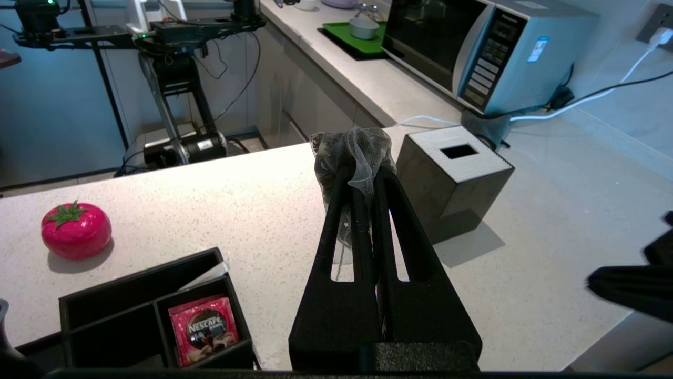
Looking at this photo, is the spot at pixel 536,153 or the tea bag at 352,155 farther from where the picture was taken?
the spot at pixel 536,153
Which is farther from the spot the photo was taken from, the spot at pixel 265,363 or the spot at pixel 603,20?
the spot at pixel 603,20
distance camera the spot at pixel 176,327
approximately 38.9 centimeters
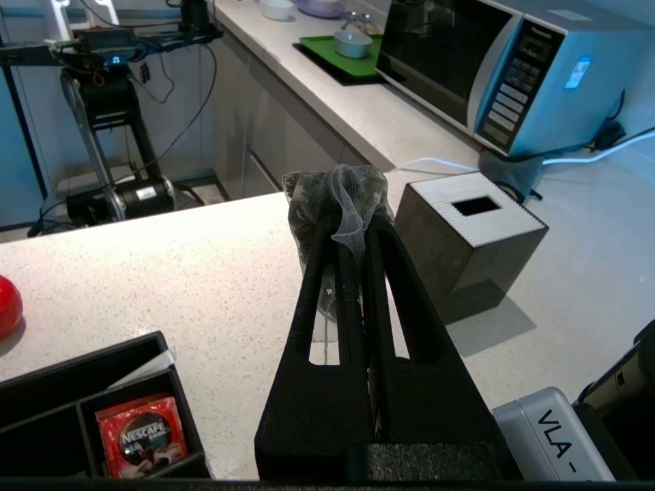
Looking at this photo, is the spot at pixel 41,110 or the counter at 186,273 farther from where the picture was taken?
the spot at pixel 41,110
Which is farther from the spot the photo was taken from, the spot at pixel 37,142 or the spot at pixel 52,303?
the spot at pixel 37,142
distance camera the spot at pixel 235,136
approximately 162.8 centimeters
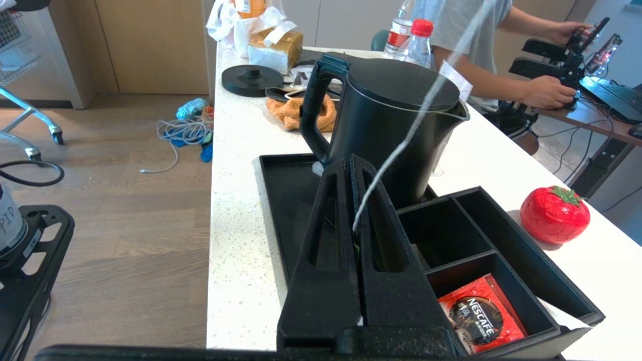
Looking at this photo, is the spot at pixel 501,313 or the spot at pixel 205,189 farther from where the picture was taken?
the spot at pixel 205,189
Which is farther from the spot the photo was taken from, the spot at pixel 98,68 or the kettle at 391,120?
the spot at pixel 98,68
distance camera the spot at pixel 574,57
approximately 112.7 centimeters
